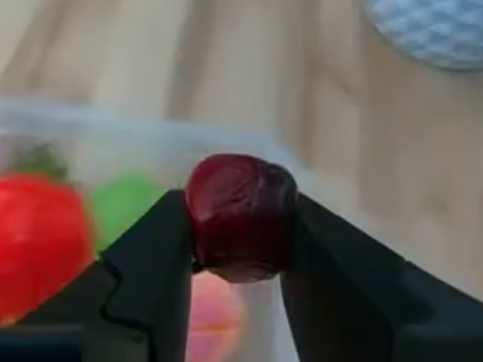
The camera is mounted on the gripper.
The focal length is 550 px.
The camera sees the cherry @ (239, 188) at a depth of 0.10 metres.
